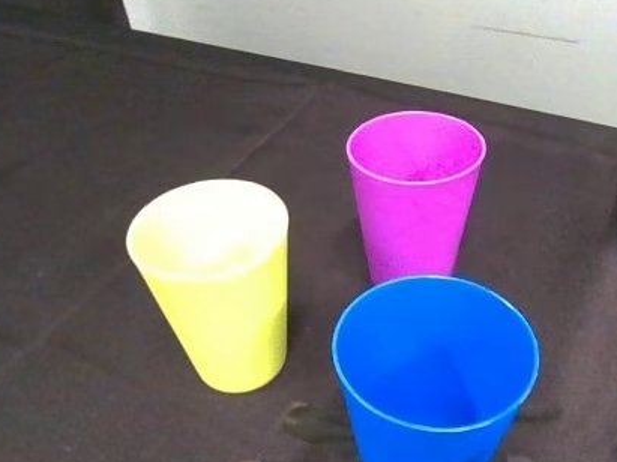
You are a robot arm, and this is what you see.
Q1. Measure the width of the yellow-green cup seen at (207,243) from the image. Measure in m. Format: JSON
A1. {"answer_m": 0.053}

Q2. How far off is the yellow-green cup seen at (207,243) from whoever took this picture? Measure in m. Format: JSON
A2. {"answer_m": 0.267}

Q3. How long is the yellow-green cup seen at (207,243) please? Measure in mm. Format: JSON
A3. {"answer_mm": 90}

